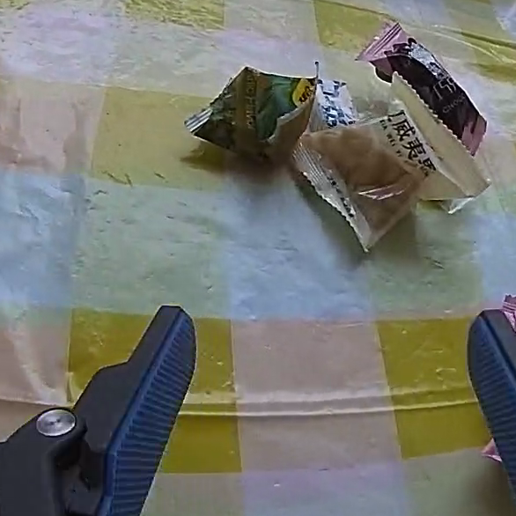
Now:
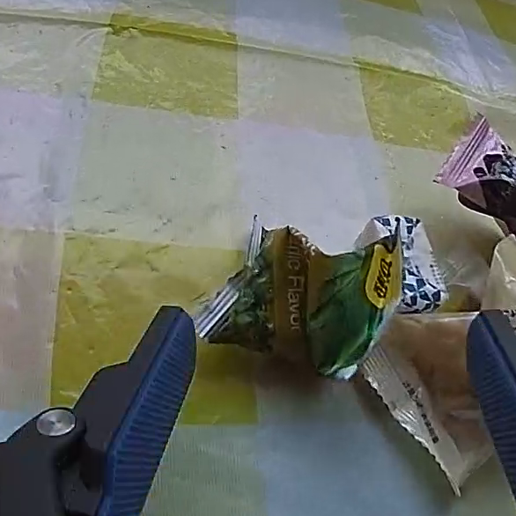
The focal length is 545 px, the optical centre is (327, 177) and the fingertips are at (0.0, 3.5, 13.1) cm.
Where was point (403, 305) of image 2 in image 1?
[326, 124]
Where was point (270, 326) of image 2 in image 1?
[233, 123]
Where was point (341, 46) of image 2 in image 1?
out of view
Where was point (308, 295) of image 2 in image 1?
[256, 101]
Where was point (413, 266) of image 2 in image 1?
[335, 104]
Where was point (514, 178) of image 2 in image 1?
[415, 56]
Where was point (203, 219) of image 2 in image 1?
[197, 83]
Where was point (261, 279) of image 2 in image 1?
[228, 95]
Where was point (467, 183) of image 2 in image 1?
[378, 59]
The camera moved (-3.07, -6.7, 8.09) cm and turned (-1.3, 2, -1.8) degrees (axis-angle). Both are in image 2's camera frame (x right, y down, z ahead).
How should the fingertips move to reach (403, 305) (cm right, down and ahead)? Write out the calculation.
Same point in image 1: (326, 124)
Lens distortion: small
Corrected for the turn = (326, 124) rotated by (1.3, -2, 1.8) degrees = (309, 111)
Disparity in y = 111 − 305 = -194 px
Pixels from centre = 111 − 177 = -66 px
Depth = (focal length × move down − pixels from centre × move ahead) / disparity = (545 × (-6.7) − (-66) × 8.09) / (-194) = (-3651.5 − (-533.94)) / (-194) = -3117.56 / (-194) = 16.1 cm
Right of the camera = (x − centre x) × depth / focal length = (403 − 327) × 16.1 / 545 = 2.2 cm
Down from the camera = (y − centre y) × depth / focal length = (305 − 177) × 16.1 / 545 = 3.8 cm
Offset = (right, down, depth) − fingertips = (2.2, 3.8, 16.1) − (0.0, 3.5, 13.1) = (2.2, 0.3, 3.0) cm
Would closing now pinch that exact spot? no
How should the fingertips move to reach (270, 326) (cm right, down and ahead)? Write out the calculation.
Same point in image 1: (233, 123)
Lens distortion: small
Corrected for the turn = (233, 123) rotated by (1.3, -2, 1.8) degrees = (215, 107)
Disparity in y = 107 − 326 = -219 px
Pixels from centre = 107 − 177 = -70 px
Depth = (focal length × move down − pixels from centre × move ahead) / disparity = (545 × (-6.7) − (-70) × 8.09) / (-219) = (-3651.5 − (-566.3)) / (-219) = -3085.2 / (-219) = 14.1 cm
Right of the camera = (x − centre x) × depth / focal length = (270 − 327) × 14.1 / 545 = -1.5 cm
Down from the camera = (y − centre y) × depth / focal length = (326 − 177) × 14.1 / 545 = 3.9 cm
Offset = (right, down, depth) − fingertips = (-1.5, 3.9, 14.1) − (0.0, 3.5, 13.1) = (-1.5, 0.4, 1.0) cm
Would closing now pinch that exact spot? maybe
